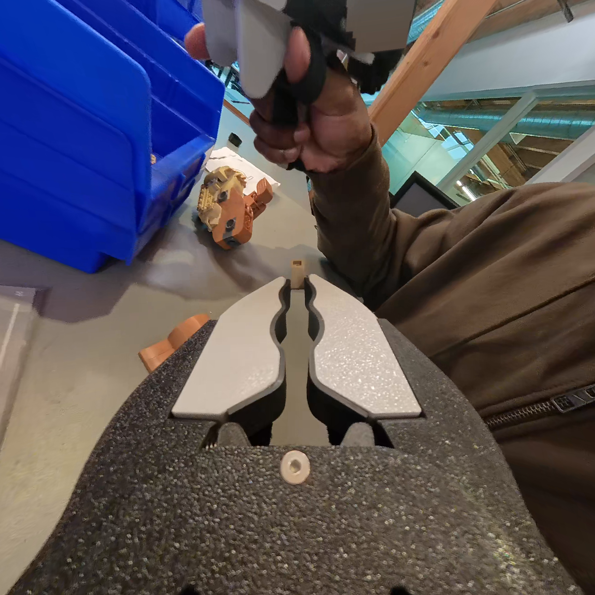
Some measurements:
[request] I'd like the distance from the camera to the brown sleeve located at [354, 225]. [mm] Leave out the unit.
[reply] 318
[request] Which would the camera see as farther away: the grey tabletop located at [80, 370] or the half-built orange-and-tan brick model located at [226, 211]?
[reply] half-built orange-and-tan brick model
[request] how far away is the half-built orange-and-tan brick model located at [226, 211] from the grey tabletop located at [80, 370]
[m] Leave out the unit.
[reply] 0.200
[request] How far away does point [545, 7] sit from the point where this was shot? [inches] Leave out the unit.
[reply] 100.8
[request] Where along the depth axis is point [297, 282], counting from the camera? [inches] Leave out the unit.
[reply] 5.4
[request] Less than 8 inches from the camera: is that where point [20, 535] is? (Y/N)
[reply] Y
